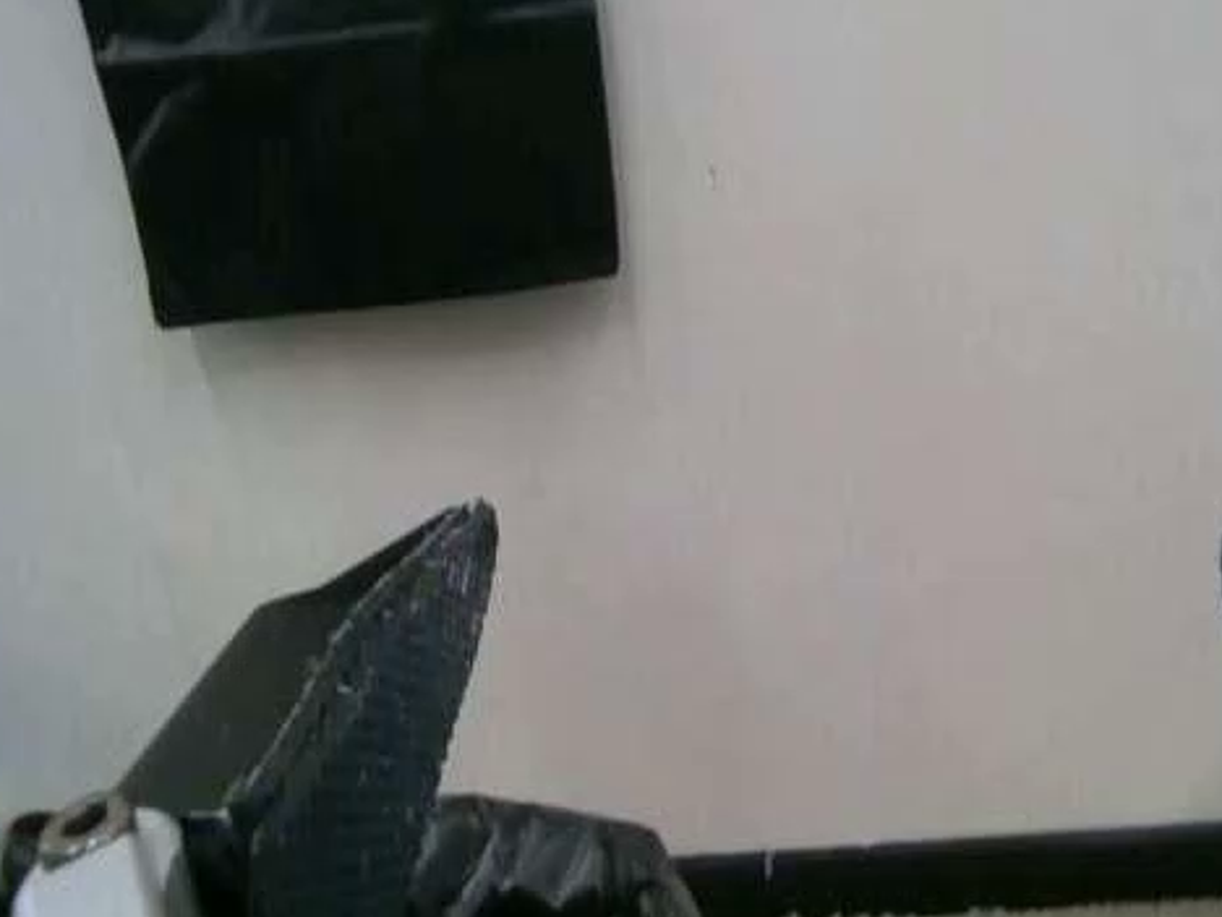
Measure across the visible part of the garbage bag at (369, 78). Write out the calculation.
True size ≈ 30.5 cm
Opposite edges: (108, 107), (598, 54)
Size in the image = √((598 - 108)² + (107 - 54)²) = 493 px
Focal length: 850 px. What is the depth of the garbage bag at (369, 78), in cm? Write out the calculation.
Depth = focal length · true size / size in the image = 850 · 30.5 / 493 = 52.6 cm
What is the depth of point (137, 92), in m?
0.51
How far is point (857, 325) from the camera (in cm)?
55.1
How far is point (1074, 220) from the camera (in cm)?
52.2
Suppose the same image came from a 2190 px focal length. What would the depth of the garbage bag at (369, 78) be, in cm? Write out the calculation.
Depth = focal length · true size / size in the image = 2190 · 30.5 / 493 = 135.5 cm
